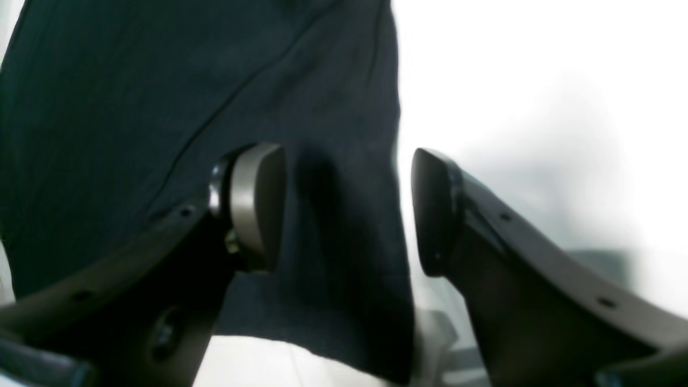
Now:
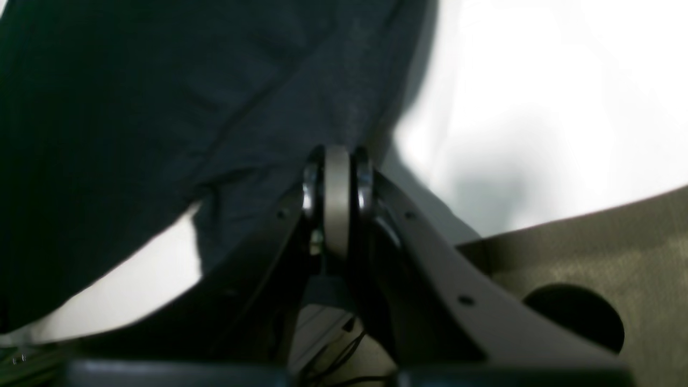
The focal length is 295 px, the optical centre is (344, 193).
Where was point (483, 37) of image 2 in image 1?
[510, 117]
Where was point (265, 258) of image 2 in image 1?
on the gripper
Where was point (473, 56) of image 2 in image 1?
[499, 140]
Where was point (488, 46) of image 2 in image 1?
[518, 129]
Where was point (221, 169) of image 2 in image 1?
hidden
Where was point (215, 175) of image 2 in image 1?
hidden
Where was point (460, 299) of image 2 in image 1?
on the gripper
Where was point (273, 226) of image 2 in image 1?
on the gripper
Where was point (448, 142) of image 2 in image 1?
hidden
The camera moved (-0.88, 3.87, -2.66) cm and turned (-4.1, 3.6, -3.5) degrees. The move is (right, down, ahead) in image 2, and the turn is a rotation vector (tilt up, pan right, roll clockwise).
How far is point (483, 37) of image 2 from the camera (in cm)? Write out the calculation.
In image 1: (510, 117)
Lens distortion: small
Without the rotation = (510, 117) rotated by (4.1, -3.6, 3.5) degrees = (494, 107)
Shift in y = 107 − 37 = 70 px
Pixels from centre = 107 − 193 = -86 px
Depth = (focal length × move down − pixels from centre × move ahead) ÷ shift = (295 × 3.87 − (-86) × (-2.66)) ÷ 70 = (1141.65 − 228.76) ÷ 70 = 912.89 ÷ 70 = 13.0 cm
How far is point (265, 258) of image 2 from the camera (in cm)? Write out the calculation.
In image 1: it moves with the camera, so can't triangulate
Estimated depth ≈ 6.9 cm
